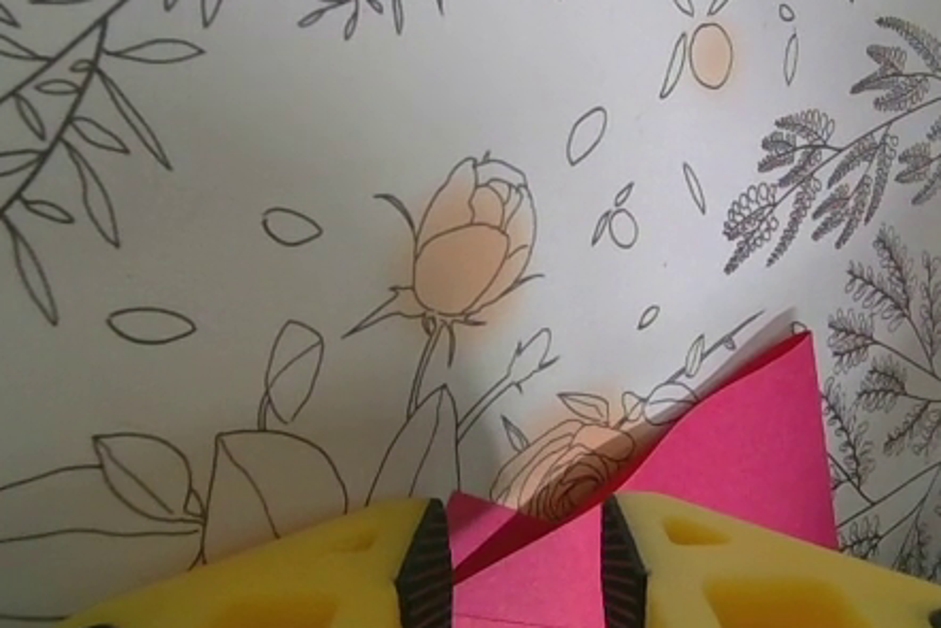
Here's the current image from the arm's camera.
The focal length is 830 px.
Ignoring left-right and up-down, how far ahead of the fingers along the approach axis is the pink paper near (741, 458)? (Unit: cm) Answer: 3.0 cm.
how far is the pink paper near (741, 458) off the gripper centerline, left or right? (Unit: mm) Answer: About 34 mm right.
